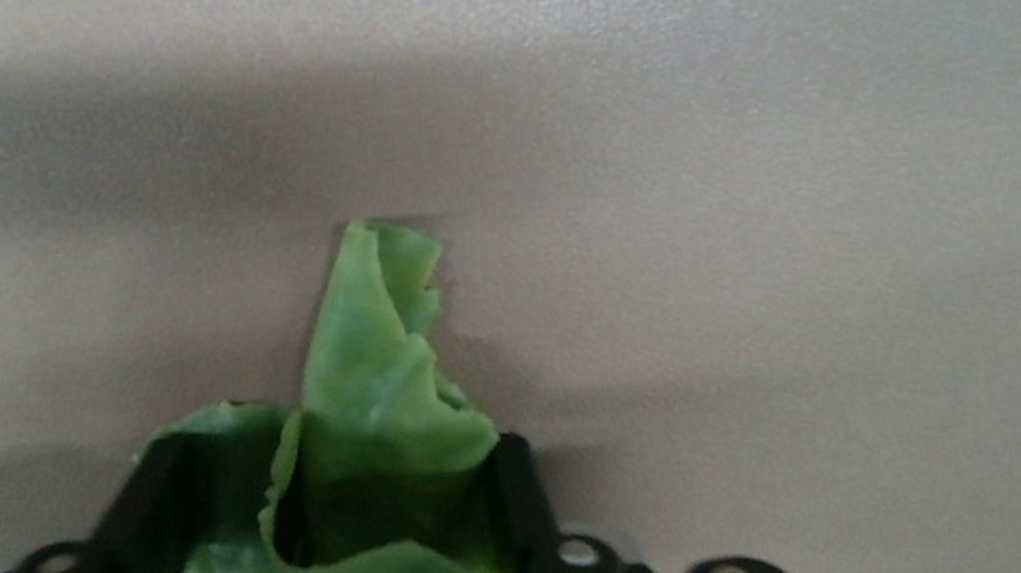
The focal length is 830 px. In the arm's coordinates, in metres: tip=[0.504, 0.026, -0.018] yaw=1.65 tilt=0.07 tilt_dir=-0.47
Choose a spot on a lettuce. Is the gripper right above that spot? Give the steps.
Lettuce: at (343, 565)
Going straight down, the gripper lands at: (339, 473)
Offset right in the picture ≈ 0.005 m
Offset up in the picture ≈ 0.009 m (measured parallel to the ground, though from here the point appears below the landing spot)
Picture right, in the arm's axes = (cos(yaw), sin(yaw)) = (cos(1.65), sin(1.65)) = (-0.079, 0.997)
Picture up, in the arm's axes = (-sin(yaw), cos(yaw)) = (-0.997, -0.079)
Move = offset right * picture right + offset up * picture up = 0.005 * (-0.079, 0.997) + 0.009 * (-0.997, -0.079) = (-0.009, 0.004) m
Goal = tip + move = (0.504, 0.026) + (-0.009, 0.004) = (0.495, 0.030) m
Length of the move = sqrt((-0.009)^2 + 0.004^2) = 0.010 m
Lined up (within 0.02 m)? 0.010 < 0.02, so yes
